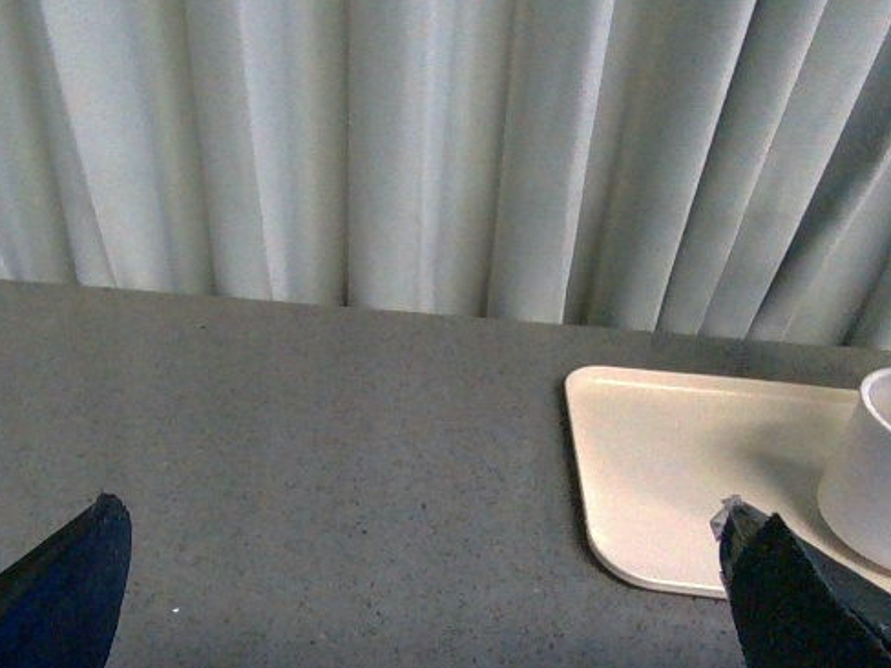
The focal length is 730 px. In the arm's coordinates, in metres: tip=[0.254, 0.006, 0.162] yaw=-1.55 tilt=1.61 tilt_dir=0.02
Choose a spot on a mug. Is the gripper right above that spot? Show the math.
Mug: at (886, 497)
Spot straight below the gripper: below the picture
Gap right in the picture: about 0.276 m
Gap up in the picture: about 0.222 m
Picture right, in the arm's axes = (cos(yaw), sin(yaw)) = (cos(-1.55), sin(-1.55)) = (0.021, -1.000)
Picture up, in the arm's axes = (-sin(yaw), cos(yaw)) = (1.000, 0.021)
Move = gap right * picture right + gap up * picture up = 0.276 * (0.021, -1.000) + 0.222 * (1.000, 0.021) = (0.228, -0.271) m
Target = tip + move = (0.254, 0.006) + (0.228, -0.271) = (0.482, -0.265) m
Distance to move = sqrt(0.228^2 + (-0.271)^2) = 0.354 m
Lined up (within 0.02 m)? 0.354 >= 0.02, so no
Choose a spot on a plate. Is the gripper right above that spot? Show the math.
Plate: at (663, 469)
Spot straight below the gripper: below the picture
Gap right in the picture: about 0.209 m
Gap up in the picture: about 0.324 m
Picture right, in the arm's axes = (cos(yaw), sin(yaw)) = (cos(-1.55), sin(-1.55)) = (0.021, -1.000)
Picture up, in the arm's axes = (-sin(yaw), cos(yaw)) = (1.000, 0.021)
Move = gap right * picture right + gap up * picture up = 0.209 * (0.021, -1.000) + 0.324 * (1.000, 0.021) = (0.328, -0.202) m
Target = tip + move = (0.254, 0.006) + (0.328, -0.202) = (0.582, -0.196) m
Distance to move = sqrt(0.328^2 + (-0.202)^2) = 0.385 m
Lined up (within 0.02 m)? 0.385 >= 0.02, so no
